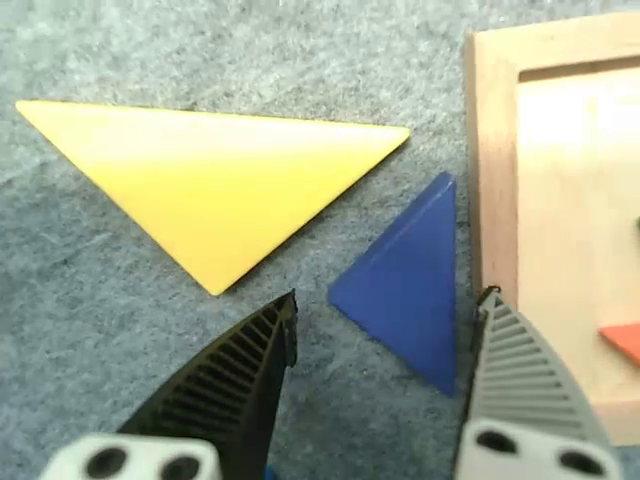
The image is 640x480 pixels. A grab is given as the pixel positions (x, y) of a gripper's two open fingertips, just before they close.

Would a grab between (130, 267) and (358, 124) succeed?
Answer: No

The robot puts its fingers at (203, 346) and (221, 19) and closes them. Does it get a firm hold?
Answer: Yes

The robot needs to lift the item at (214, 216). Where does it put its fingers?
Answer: [[218, 65], [219, 321]]

